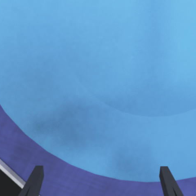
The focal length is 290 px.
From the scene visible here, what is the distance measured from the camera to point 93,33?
200 mm

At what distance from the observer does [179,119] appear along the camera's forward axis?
23.0 centimetres

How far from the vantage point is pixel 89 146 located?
9.07 inches

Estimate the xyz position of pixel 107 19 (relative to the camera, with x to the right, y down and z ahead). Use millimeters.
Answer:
(7, -54, 196)

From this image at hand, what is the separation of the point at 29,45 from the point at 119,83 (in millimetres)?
71

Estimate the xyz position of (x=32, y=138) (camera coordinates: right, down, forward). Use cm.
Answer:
(-5.0, 3.1, 22.0)

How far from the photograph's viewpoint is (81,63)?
210 mm

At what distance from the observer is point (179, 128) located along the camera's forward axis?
231 millimetres

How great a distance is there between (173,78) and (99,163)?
0.09 metres

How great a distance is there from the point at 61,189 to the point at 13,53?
0.465 feet

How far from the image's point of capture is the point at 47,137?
0.728 feet

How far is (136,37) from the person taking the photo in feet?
0.66

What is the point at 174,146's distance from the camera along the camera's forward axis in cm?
23.4

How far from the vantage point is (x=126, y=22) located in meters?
0.20

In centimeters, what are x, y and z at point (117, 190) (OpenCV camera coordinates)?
(1.9, 8.9, 27.3)
